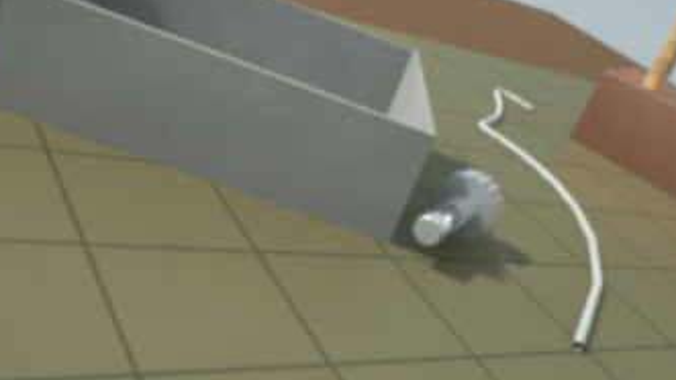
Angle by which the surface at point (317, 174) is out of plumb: 0 deg
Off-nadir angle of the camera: 67 deg
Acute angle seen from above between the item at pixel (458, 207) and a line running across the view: 60 deg
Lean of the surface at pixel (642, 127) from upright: 0 deg
